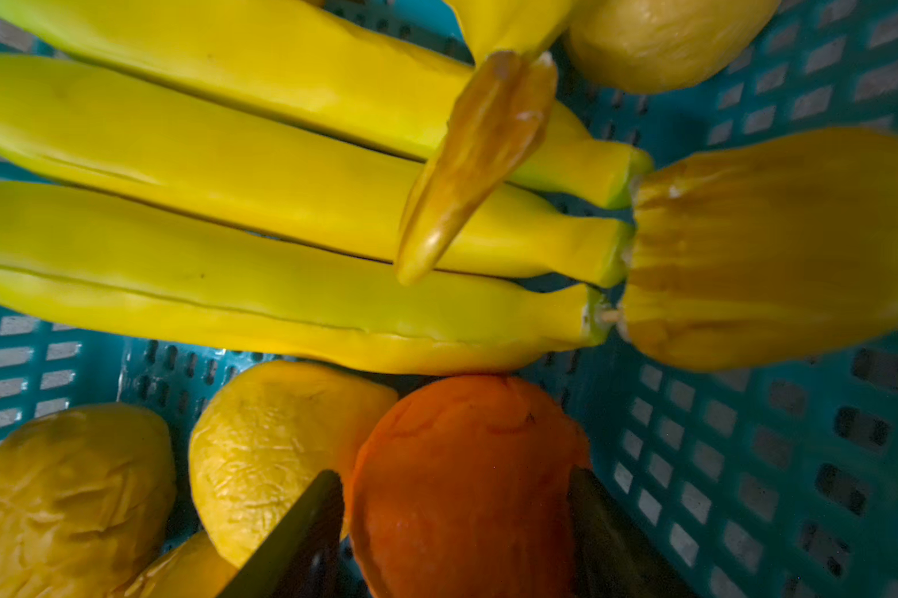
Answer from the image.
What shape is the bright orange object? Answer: It is roughly round, like a ball.
Measure the gap from the fingertips to the orange fruit at (470, 527). (in centimetres) Tell me briefly. Answer: approx 1.5 cm
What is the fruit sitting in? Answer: A teal plastic basket with holes
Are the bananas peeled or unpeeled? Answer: The bananas are unpeeled.
